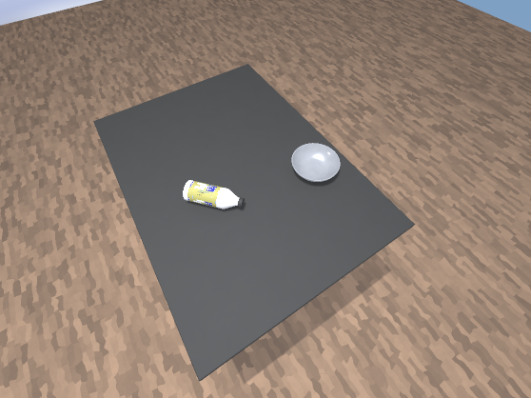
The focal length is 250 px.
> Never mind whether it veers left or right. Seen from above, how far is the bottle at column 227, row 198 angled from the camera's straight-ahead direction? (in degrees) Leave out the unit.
75
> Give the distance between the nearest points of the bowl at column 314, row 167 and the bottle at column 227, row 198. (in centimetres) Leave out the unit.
19.5
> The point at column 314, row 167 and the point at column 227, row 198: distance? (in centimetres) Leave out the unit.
33.5
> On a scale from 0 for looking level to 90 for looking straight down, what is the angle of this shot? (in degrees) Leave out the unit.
59
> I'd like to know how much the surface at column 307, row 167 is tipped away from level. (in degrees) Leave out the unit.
1
